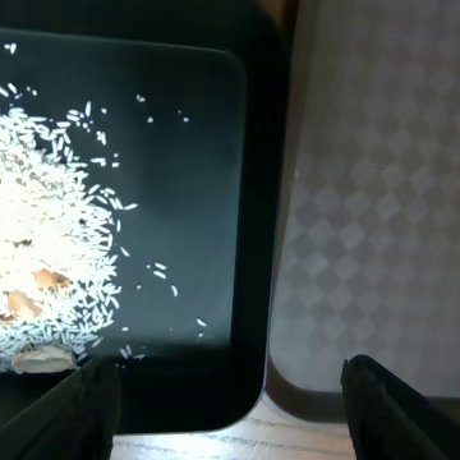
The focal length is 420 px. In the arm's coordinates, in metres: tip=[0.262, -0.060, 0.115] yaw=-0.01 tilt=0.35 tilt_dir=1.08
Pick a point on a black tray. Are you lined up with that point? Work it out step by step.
Black tray: pixel (192, 53)
Spot straight below the gripper: (186, 262)
Gap right in the image ≈ 0.004 m
Gap up in the image ≈ 0.102 m
Image right, in the arm's axes = (cos(yaw), sin(yaw)) = (cos(-0.01), sin(-0.01)) = (1.000, -0.010)
Image up, in the arm's axes = (-sin(yaw), cos(yaw)) = (0.010, 1.000)
Move = gap right × image right + gap up × image up = 0.004 × (1.000, -0.010) + 0.102 × (0.010, 1.000) = (0.005, 0.102) m
Goal = tip + move = (0.262, -0.060) + (0.005, 0.102) = (0.267, 0.042) m
Distance to move = √(0.005² + 0.102²) = 0.102 m
Lined up (within 0.02 m)? 0.102 ≥ 0.02, so no
